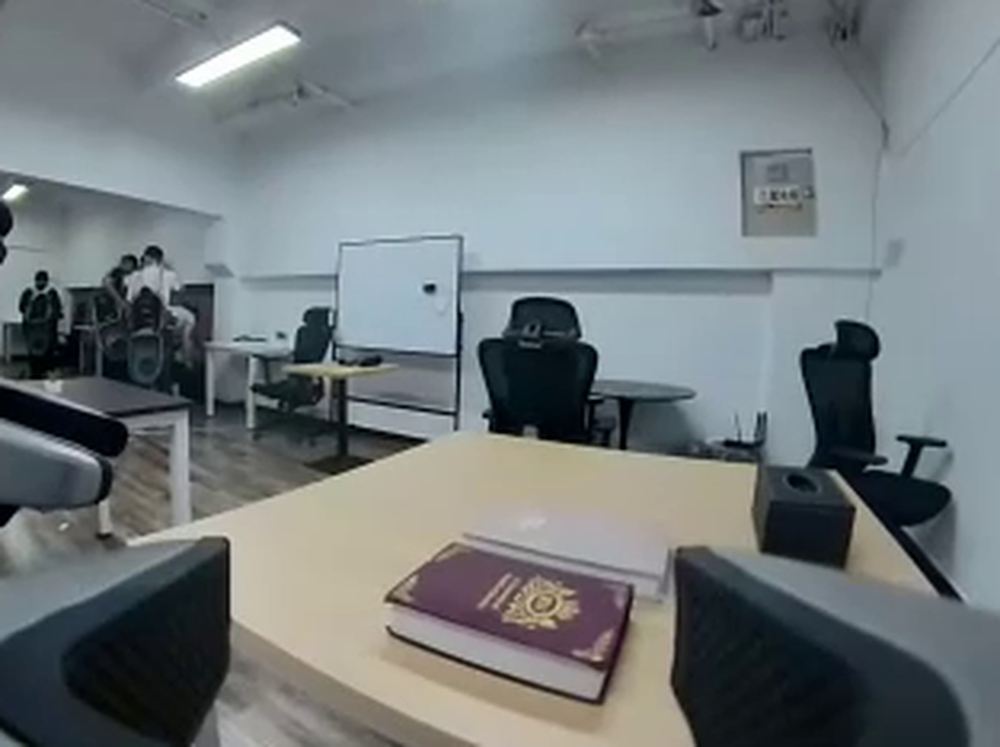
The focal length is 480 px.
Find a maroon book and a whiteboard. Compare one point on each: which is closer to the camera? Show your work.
Maroon book: pixel (506, 614), depth ≈ 41.2 cm
Whiteboard: pixel (400, 285), depth ≈ 377.2 cm
Compare the depths: 41.2 < 377.2
Closer to the camera: maroon book
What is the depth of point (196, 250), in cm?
531.0
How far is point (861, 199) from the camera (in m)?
2.339
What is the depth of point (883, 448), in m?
2.126
